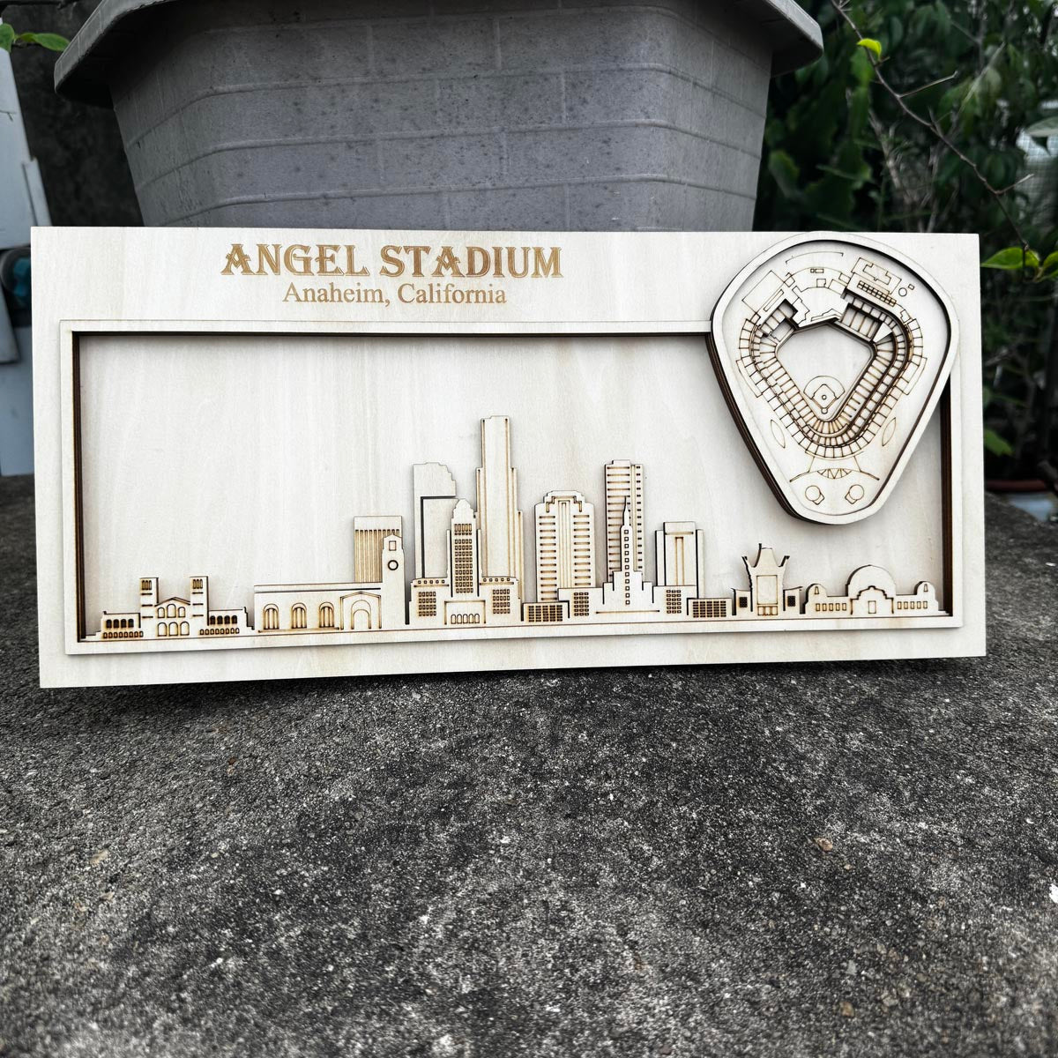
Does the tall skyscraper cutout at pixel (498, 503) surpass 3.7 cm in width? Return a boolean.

False

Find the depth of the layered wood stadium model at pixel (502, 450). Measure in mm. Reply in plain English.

The depth of the layered wood stadium model at pixel (502, 450) is 502 mm.

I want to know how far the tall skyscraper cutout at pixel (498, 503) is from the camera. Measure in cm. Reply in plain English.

The camera is separated from the tall skyscraper cutout at pixel (498, 503) by 50 cm.

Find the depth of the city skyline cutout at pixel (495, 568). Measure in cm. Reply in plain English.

Measured from the camera, the city skyline cutout at pixel (495, 568) is 50 cm away.

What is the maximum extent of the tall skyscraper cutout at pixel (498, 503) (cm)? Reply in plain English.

The actual length of the tall skyscraper cutout at pixel (498, 503) is close to 7 cm.

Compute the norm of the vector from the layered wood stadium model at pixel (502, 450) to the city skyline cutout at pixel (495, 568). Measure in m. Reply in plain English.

A straight line from the layered wood stadium model at pixel (502, 450) to the city skyline cutout at pixel (495, 568) would be 0.05 m long.

